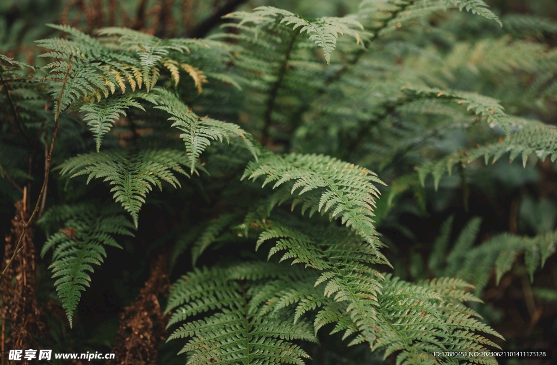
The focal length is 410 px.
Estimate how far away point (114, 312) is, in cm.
66.6
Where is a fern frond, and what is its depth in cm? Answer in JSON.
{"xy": [328, 185], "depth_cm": 54.3}
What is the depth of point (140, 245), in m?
0.694
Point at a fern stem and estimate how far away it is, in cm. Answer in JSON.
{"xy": [276, 89], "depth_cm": 79.1}
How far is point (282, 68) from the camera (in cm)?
73.6
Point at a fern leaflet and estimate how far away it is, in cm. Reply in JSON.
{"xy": [129, 173], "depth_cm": 53.2}
